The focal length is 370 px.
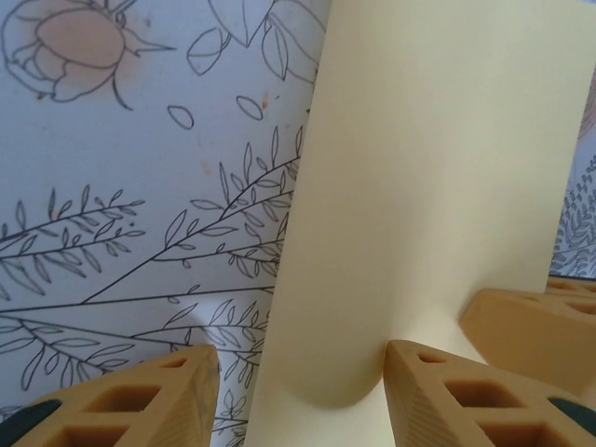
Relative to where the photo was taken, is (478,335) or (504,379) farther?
(478,335)

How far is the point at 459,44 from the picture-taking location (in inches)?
3.67

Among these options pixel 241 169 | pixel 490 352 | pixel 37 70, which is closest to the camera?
pixel 37 70

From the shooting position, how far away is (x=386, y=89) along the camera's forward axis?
91 millimetres

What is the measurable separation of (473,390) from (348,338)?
38mm

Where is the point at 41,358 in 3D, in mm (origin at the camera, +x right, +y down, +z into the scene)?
(-53, 28, 76)

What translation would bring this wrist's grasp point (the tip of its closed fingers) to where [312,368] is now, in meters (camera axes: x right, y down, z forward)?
(0.003, 0.006, 0.011)

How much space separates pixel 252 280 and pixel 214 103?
45mm

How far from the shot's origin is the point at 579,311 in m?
0.10

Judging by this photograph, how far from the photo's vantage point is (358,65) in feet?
0.29

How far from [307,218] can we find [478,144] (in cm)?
5.3

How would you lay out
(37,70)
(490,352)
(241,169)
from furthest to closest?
(490,352) → (241,169) → (37,70)

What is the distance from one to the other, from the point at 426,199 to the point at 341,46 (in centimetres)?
4.6

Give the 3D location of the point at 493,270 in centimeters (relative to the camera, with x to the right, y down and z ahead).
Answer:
(6.3, 1.5, 11.4)

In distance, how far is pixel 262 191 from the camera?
0.09 meters

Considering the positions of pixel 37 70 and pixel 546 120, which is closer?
pixel 37 70

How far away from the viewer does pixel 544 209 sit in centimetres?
11.3

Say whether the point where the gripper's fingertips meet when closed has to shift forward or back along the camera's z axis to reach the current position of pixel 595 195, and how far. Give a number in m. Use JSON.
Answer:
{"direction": "forward", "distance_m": 0.091}

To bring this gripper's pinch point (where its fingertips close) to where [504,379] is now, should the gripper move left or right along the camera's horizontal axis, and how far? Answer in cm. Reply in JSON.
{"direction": "right", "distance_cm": 3.8}

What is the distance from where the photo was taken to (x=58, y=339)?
77 millimetres

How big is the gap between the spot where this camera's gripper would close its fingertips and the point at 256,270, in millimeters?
26

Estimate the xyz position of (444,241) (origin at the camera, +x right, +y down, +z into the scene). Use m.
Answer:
(0.044, 0.005, 0.107)

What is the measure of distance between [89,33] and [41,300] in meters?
0.05

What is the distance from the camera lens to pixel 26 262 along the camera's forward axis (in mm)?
70

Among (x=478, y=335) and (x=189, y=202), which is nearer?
(x=189, y=202)

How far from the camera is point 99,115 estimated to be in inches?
2.73

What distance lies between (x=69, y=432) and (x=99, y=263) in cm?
3.2
